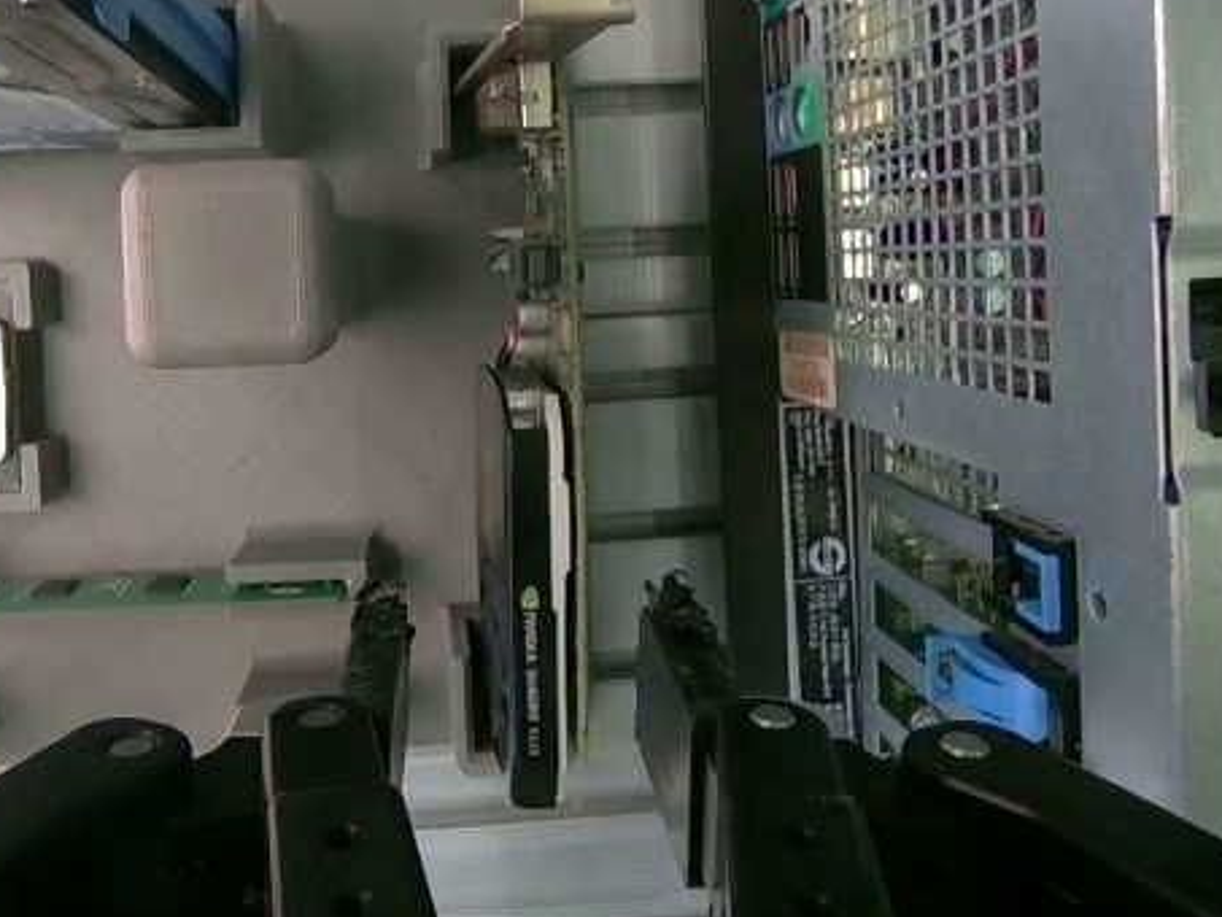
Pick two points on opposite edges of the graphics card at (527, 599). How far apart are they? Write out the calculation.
True size ≈ 9.2 cm
Opposite edges: (520, 367), (534, 806)
Size in the image = √((534 − 520)² + (806 − 367)²) = 439 px
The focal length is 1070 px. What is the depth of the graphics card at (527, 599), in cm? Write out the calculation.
Depth = focal length × true size / size in the image = 1070 × 9.2 / 439 = 22.4 cm
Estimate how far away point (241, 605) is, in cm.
26.3
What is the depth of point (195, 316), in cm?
14.8
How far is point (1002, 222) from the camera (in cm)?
16.9
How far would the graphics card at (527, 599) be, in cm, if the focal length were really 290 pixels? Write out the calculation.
Depth = focal length × true size / size in the image = 290 × 9.2 / 439 = 6.1 cm
